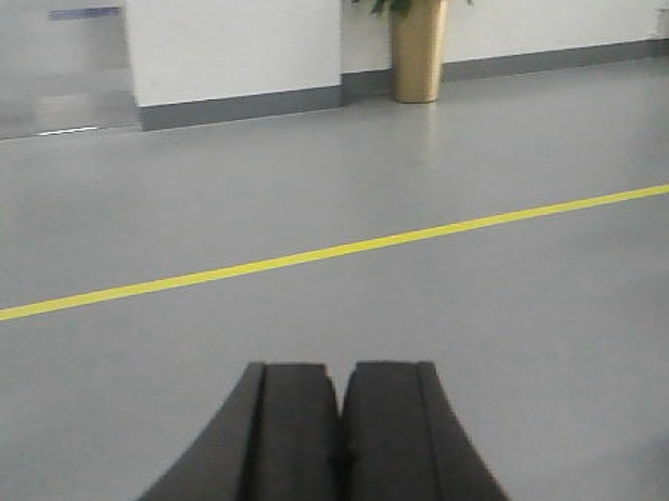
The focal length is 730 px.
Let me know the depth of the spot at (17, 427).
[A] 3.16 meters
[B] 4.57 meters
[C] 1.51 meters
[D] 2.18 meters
C
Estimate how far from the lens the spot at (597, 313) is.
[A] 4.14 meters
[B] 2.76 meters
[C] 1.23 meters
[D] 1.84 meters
D
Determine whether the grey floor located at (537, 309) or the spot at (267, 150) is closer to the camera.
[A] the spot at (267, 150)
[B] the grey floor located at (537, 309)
B
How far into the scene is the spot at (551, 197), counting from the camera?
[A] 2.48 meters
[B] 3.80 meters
A
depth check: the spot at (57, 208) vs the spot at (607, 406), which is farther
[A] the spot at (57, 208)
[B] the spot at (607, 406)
A
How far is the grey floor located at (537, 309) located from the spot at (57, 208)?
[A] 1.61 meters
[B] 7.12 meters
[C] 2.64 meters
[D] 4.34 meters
A
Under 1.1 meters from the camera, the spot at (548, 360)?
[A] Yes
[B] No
B
